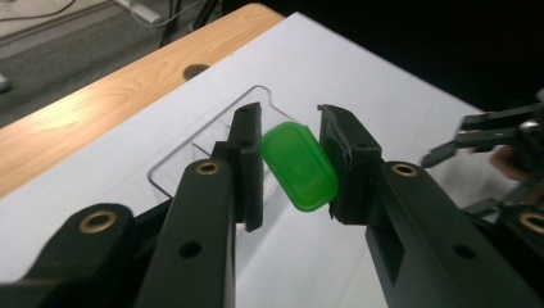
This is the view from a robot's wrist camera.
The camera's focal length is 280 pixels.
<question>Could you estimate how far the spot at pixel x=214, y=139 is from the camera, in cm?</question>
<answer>Approximately 33.0 cm.</answer>
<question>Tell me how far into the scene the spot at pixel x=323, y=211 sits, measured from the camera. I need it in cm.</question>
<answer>The spot at pixel x=323, y=211 sits about 30.1 cm away.</answer>
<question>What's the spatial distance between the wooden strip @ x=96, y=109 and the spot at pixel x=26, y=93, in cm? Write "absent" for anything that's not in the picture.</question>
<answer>Approximately 104.2 cm.</answer>
